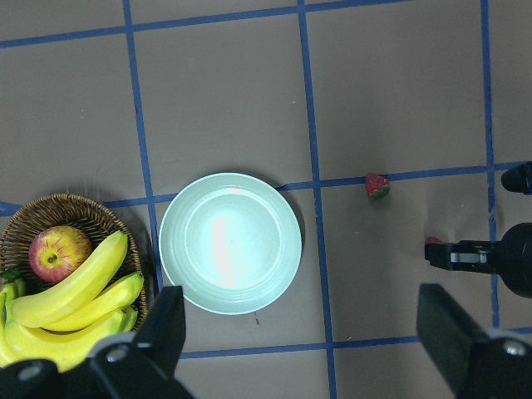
fingertips to the plate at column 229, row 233 = 40 cm.
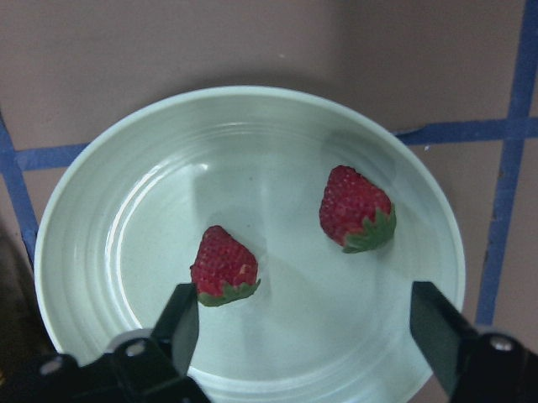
fingertips to the plate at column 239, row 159 = 7 cm.
